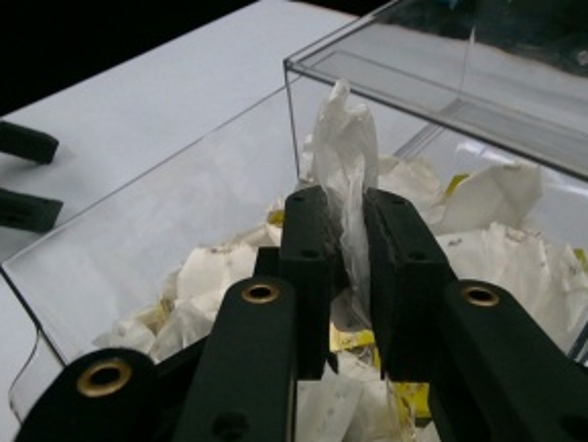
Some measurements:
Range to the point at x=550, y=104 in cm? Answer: approximately 30.9 centimeters
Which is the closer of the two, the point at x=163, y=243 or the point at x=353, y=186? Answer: the point at x=353, y=186
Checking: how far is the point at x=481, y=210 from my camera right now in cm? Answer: approximately 16.5 centimeters
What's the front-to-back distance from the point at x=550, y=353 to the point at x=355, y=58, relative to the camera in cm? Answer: approximately 14.2 centimeters
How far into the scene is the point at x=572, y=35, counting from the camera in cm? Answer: approximately 27.1 centimeters
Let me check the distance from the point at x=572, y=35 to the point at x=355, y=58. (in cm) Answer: approximately 17.1 centimeters
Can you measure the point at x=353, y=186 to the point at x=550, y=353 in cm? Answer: approximately 5.7 centimeters
